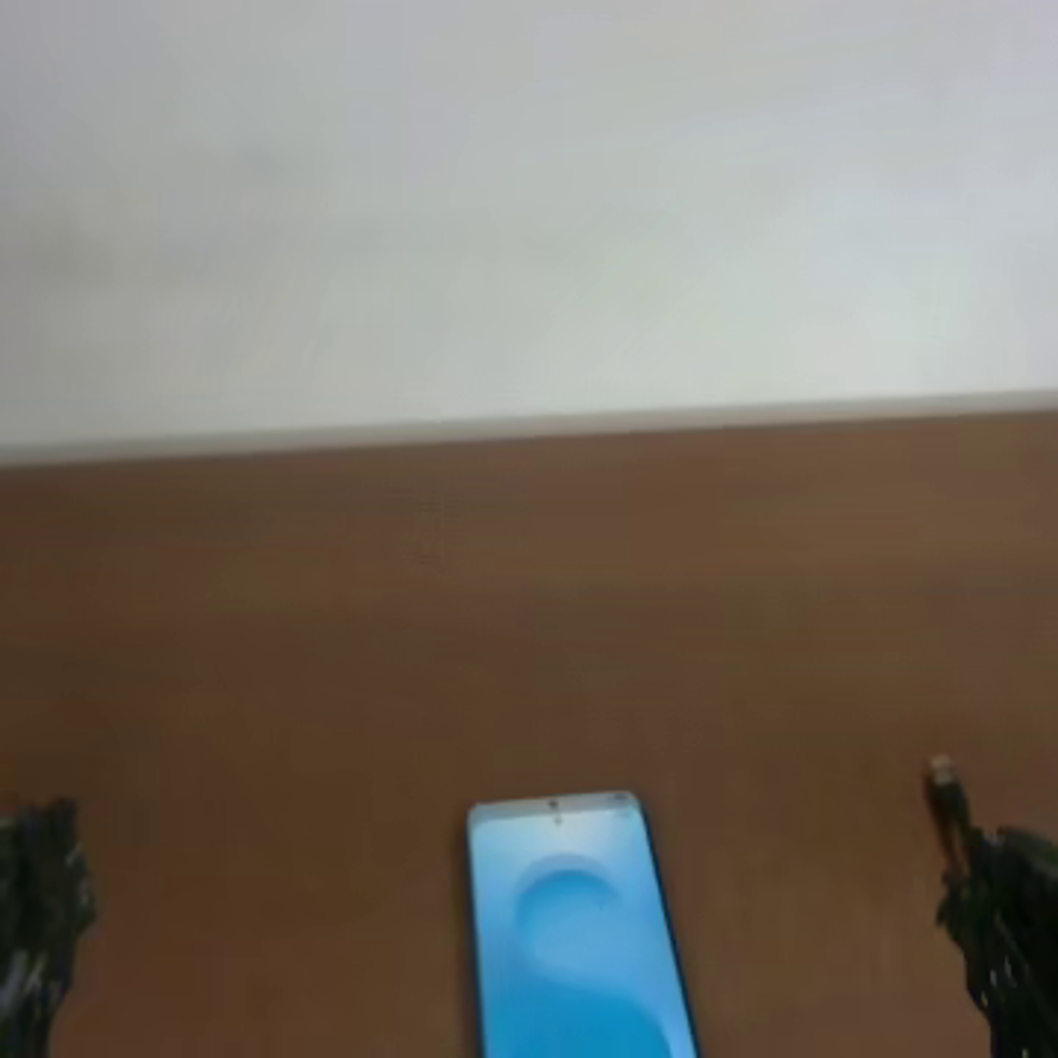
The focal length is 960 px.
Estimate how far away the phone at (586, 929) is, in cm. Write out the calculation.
Physical size ≈ 7.3 cm
Edges: (478, 937), (668, 923)
Size in pixels = √((668 − 478)² + (937 − 923)²) = 191 px
Depth = focal length × physical size ÷ size in pixels = 960 × 7.3 ÷ 191 = 36.7 cm
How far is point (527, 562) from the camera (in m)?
0.52
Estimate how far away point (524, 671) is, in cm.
46.8
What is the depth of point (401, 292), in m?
0.55
